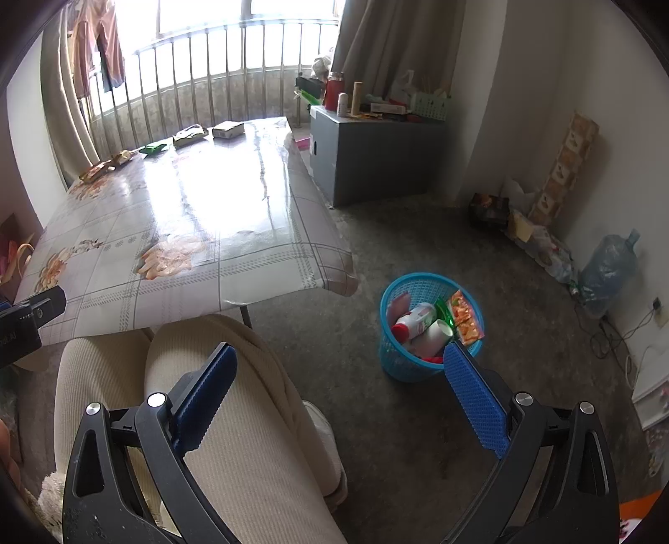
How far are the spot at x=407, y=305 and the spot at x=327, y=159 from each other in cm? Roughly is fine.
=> about 75 cm
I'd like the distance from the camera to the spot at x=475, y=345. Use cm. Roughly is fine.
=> about 50 cm
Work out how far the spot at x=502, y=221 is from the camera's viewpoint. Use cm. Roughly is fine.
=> about 103 cm
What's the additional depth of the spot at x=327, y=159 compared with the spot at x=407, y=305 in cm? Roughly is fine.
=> about 41 cm
